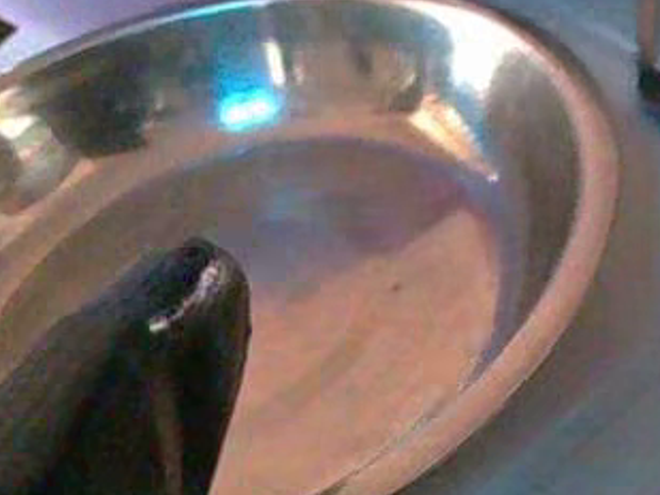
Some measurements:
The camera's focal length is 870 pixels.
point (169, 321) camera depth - 8.2 cm
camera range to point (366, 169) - 18.0 cm
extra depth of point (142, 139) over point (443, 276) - 4.7 cm
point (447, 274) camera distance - 15.2 cm
